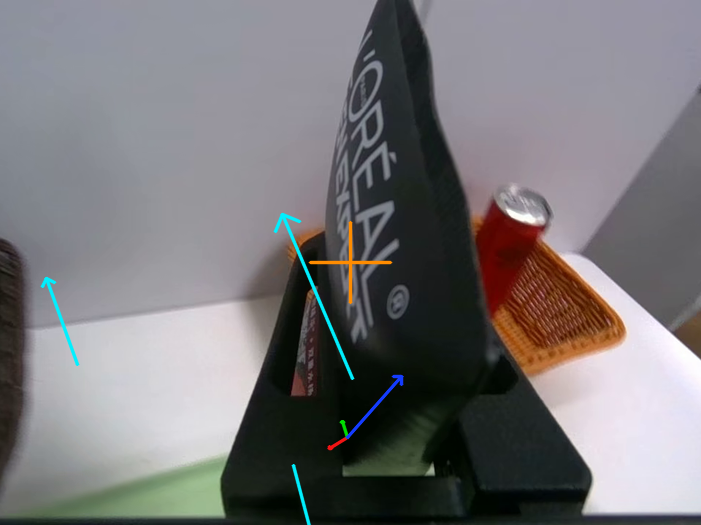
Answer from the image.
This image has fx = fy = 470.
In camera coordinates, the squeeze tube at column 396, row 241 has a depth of 0.066 m.
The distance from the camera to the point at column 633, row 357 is 0.568 m.
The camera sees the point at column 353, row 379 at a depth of 0.074 m.
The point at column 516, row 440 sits 0.077 m from the camera.
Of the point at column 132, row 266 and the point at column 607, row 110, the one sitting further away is the point at column 607, row 110.
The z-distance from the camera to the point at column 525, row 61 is 0.434 m.
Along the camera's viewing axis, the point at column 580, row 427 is 0.468 m out.
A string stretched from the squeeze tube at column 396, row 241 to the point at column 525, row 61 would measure 0.437 m.
